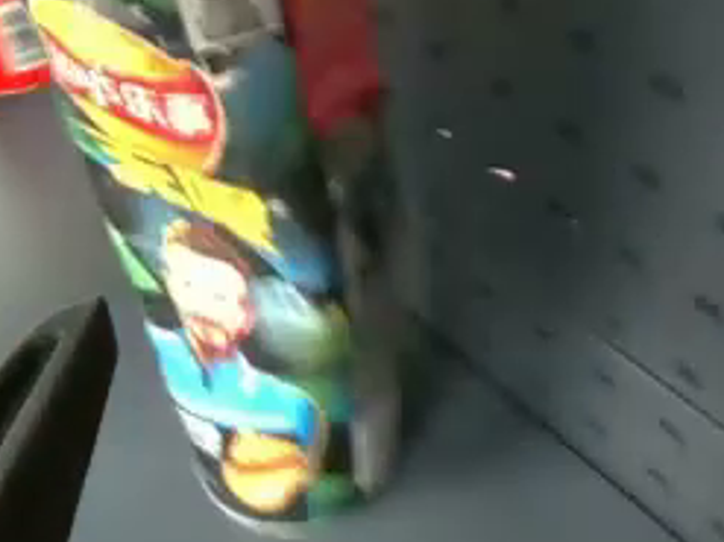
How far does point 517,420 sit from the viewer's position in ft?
1.131

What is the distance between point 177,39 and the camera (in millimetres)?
185

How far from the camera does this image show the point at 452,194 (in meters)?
0.316

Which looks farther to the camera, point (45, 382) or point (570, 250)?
point (570, 250)

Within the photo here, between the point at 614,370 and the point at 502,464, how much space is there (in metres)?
0.062

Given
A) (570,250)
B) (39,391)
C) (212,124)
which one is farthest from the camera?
(570,250)

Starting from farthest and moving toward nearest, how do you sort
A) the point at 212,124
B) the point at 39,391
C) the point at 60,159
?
the point at 60,159
the point at 212,124
the point at 39,391

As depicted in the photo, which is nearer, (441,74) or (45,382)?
(45,382)

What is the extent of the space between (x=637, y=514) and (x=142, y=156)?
0.204m

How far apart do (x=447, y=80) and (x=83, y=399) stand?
194 millimetres

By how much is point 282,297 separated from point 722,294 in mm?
109

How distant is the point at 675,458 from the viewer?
289mm

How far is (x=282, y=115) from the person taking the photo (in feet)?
0.661

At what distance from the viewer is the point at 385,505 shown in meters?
0.325

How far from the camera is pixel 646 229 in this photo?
0.249 metres

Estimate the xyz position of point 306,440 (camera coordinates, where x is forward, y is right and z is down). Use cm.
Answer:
(27.3, -1.6, 4.9)

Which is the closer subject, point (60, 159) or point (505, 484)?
point (505, 484)

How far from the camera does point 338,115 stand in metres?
0.211

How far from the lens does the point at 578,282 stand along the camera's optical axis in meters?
0.284

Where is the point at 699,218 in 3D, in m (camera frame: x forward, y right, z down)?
(0.232, 0.082, -0.013)

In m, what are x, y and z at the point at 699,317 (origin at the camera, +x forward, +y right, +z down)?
(0.250, 0.089, 0.013)

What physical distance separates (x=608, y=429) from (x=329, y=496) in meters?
0.094

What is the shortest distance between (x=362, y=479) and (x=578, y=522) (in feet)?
0.249
